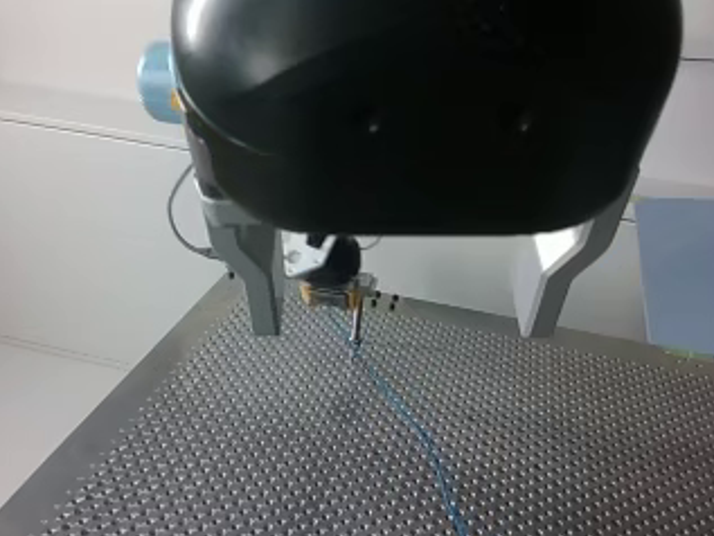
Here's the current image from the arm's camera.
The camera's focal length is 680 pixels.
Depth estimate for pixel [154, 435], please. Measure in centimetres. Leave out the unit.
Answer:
76.5
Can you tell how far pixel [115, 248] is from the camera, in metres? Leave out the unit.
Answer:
1.779
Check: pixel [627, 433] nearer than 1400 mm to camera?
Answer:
Yep.
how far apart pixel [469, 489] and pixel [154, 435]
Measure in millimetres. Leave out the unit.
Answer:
355
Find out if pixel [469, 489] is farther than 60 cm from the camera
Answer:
Yep.
